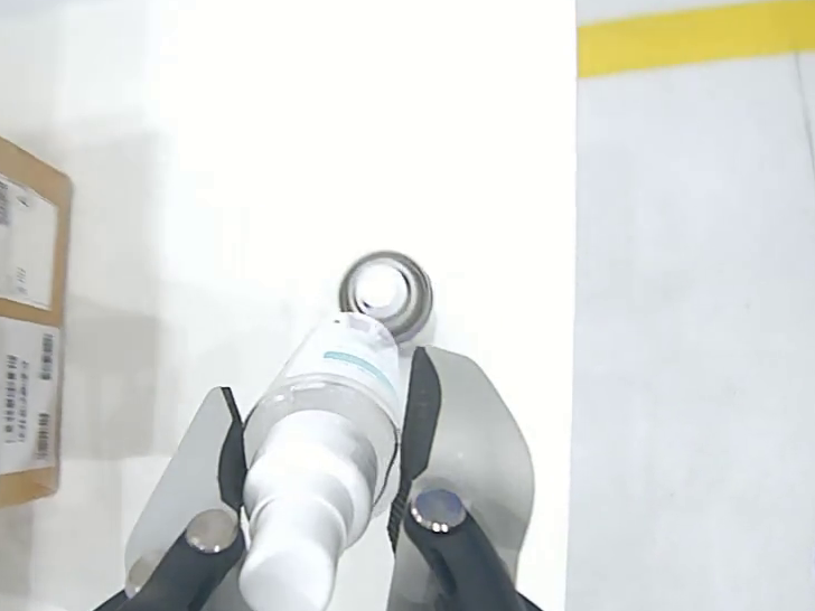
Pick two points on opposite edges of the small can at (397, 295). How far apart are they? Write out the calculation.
Physical size ≈ 4.2 cm
Endpoints: (349, 269), (430, 314)
Size in pixels = √((430 - 349)² + (314 - 269)²) = 93 px
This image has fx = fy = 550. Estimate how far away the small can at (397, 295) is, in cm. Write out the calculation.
Depth = focal length × physical size / size in pixels = 550 × 4.2 / 93 = 24.8 cm
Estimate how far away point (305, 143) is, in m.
0.35
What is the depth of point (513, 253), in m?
0.32
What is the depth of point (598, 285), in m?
0.84
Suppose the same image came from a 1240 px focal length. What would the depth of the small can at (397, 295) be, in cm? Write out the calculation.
Depth = focal length × physical size / size in pixels = 1240 × 4.2 / 93 = 56.0 cm
